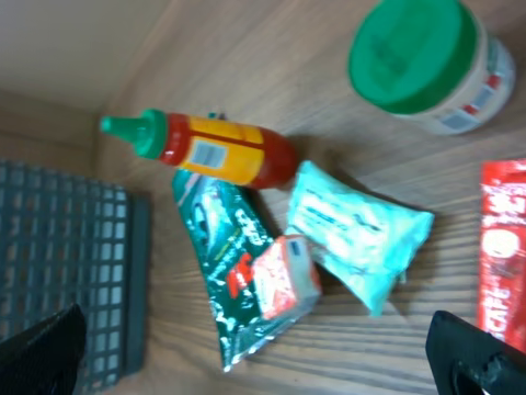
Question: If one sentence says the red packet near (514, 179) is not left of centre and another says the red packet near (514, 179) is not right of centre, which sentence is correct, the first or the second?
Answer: The first.

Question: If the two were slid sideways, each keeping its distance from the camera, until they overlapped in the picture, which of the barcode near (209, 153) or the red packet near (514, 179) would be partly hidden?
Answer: The barcode.

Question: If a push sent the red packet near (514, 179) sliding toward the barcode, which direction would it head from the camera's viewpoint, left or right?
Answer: Left.

